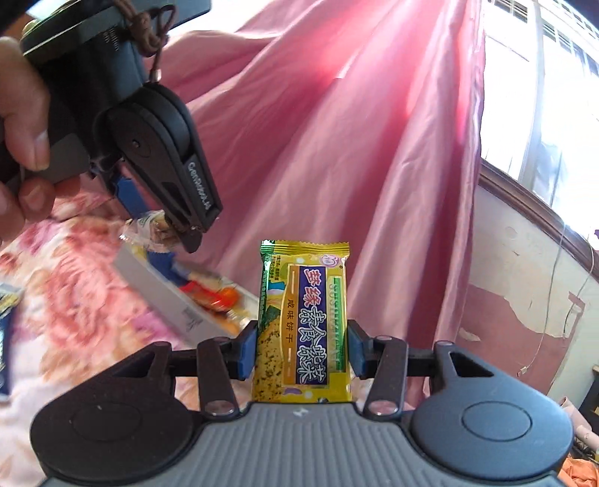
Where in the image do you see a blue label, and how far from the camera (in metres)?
[305,330], 0.129 metres

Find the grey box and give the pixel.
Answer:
[176,304]

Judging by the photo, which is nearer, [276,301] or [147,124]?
[147,124]

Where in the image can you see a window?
(543, 94)

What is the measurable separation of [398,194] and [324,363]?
37.0 centimetres

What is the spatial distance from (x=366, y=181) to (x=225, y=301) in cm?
33.4

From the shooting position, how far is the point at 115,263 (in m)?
0.296

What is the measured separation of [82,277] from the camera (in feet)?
0.793

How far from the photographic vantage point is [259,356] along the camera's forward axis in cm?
12.3

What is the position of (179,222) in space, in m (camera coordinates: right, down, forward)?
(-0.077, -0.024, 0.163)

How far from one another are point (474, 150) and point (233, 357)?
1.628ft

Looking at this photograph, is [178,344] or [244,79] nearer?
[178,344]

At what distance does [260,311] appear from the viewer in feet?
0.444

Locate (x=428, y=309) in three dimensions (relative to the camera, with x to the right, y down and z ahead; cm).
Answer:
(21.6, 8.4, 43.3)

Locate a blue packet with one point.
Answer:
[6, 337]

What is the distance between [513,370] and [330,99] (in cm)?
76.5

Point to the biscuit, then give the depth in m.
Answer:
(155, 230), 0.189 m

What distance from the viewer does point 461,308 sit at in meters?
0.432

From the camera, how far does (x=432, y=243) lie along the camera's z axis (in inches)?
16.54

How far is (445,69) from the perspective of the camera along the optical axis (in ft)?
1.301

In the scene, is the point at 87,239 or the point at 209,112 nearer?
the point at 87,239

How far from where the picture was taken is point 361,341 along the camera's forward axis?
10.4 centimetres
